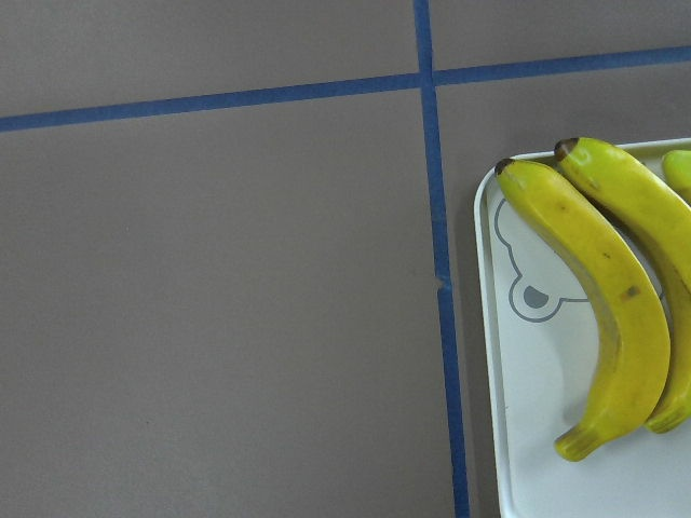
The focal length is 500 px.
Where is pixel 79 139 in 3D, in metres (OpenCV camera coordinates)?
(-0.183, -0.084, 0.345)

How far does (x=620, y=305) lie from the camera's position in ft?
0.992

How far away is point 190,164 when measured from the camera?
0.343 meters

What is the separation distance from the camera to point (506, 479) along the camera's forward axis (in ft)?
1.104

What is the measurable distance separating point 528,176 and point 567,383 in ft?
0.471

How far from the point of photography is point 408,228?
1.109 ft

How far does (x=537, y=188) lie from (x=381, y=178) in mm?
98

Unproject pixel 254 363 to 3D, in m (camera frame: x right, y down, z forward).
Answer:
(-0.063, 0.070, 0.347)

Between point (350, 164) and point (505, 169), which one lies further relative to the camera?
point (350, 164)

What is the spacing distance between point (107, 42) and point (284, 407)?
0.910 feet

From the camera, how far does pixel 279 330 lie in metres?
0.345

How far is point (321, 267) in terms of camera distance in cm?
34.2

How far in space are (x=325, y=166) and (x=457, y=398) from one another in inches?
7.12

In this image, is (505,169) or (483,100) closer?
(505,169)

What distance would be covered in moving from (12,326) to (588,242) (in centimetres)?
38.8

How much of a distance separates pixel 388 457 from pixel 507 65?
275mm

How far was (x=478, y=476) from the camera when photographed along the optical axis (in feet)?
1.126

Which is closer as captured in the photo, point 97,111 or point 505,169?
point 505,169

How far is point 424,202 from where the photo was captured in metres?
0.337

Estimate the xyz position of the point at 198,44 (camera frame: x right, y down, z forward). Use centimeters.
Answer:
(-9.9, -14.6, 33.8)

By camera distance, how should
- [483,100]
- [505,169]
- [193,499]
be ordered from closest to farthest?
[505,169] < [483,100] < [193,499]

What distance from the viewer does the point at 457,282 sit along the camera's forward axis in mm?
338

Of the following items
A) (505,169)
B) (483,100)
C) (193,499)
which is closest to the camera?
(505,169)
